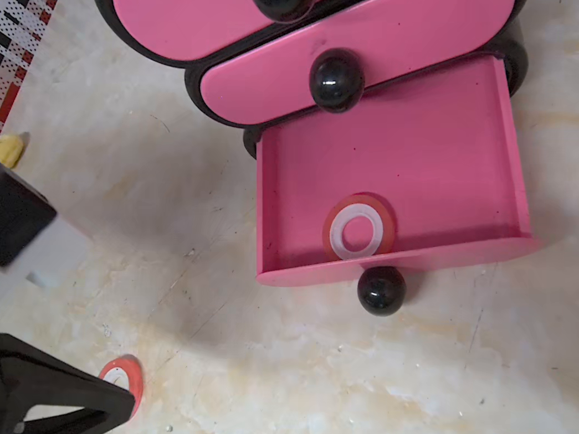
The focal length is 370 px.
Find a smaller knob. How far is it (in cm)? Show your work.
Pixel: (336, 77)
Edge pixels: (310, 80), (364, 80)
Span in pixels = 364 - 310 = 54 px
Actual span ≈ 3.0 cm
Depth = focal length · actual span / span in pixels = 370 · 3.0 / 54 = 20.6 cm
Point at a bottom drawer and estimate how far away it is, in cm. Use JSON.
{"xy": [424, 150], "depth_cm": 27.0}
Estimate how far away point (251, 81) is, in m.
0.22
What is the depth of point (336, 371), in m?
0.26
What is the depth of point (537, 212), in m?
0.24
